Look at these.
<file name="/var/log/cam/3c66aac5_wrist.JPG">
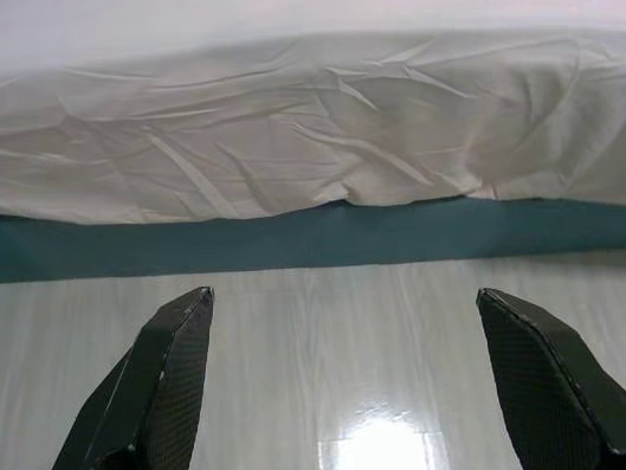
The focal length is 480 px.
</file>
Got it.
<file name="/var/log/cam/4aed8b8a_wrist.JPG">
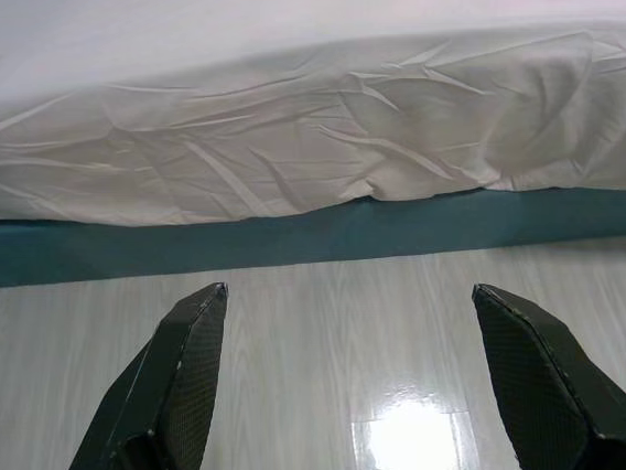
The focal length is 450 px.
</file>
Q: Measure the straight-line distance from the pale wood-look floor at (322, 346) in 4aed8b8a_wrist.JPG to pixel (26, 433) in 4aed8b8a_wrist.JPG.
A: In the real scene, the pale wood-look floor at (322, 346) in 4aed8b8a_wrist.JPG and pixel (26, 433) in 4aed8b8a_wrist.JPG are separated by 48.9 cm, point to point.
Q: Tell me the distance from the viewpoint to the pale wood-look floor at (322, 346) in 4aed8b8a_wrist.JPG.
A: The pale wood-look floor at (322, 346) in 4aed8b8a_wrist.JPG has a depth from the camera of 75.4 cm.
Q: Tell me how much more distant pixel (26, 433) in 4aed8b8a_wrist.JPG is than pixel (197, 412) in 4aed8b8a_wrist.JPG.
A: Seen from the camera, pixel (26, 433) in 4aed8b8a_wrist.JPG lies further off than pixel (197, 412) in 4aed8b8a_wrist.JPG by about 62.4 cm.
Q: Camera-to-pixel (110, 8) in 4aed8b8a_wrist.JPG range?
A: From where the picture was taken, pixel (110, 8) in 4aed8b8a_wrist.JPG is about 52.0 cm away.
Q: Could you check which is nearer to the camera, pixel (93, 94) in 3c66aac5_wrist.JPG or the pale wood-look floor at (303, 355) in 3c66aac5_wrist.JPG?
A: Of pixel (93, 94) in 3c66aac5_wrist.JPG and the pale wood-look floor at (303, 355) in 3c66aac5_wrist.JPG, the shallower in depth is pixel (93, 94) in 3c66aac5_wrist.JPG.
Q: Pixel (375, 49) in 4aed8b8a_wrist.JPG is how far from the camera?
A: From the lens, pixel (375, 49) in 4aed8b8a_wrist.JPG is about 44.6 cm away.
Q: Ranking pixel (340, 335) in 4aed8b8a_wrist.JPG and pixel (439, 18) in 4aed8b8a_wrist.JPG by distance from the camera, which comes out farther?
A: Given pixel (340, 335) in 4aed8b8a_wrist.JPG and pixel (439, 18) in 4aed8b8a_wrist.JPG, the farther one from the lens is pixel (340, 335) in 4aed8b8a_wrist.JPG.
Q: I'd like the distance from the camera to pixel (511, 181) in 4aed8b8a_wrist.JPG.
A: Along the camera's viewing axis, pixel (511, 181) in 4aed8b8a_wrist.JPG is 62.5 cm out.
